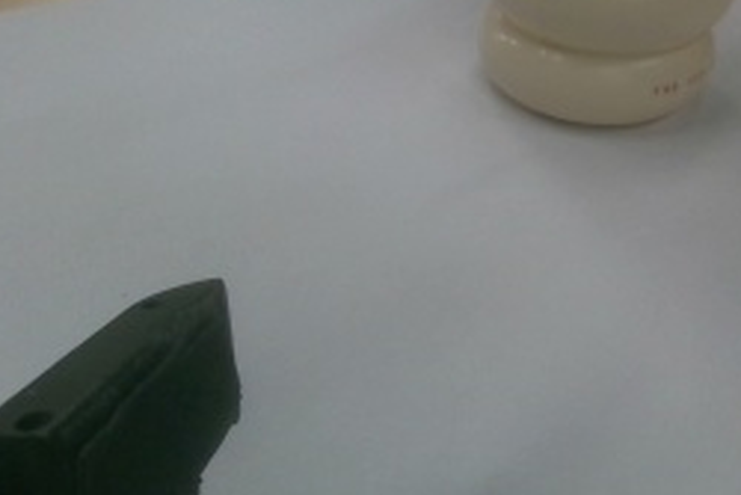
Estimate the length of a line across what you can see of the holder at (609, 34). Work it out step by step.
Physical size ≈ 9.2 cm
Opposite edges: (487, 17), (721, 17)
Apparent size = 721 - 487 = 234 px
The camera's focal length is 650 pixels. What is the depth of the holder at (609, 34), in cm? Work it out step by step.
Distance = focal length × physical size / apparent size = 650 × 9.2 / 234 = 25.6 cm
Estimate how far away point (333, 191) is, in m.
0.236
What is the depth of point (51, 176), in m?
0.237
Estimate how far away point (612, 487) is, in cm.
15.9
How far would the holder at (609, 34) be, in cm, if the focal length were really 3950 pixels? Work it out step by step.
Distance = focal length × physical size / apparent size = 3950 × 9.2 / 234 = 155.3 cm
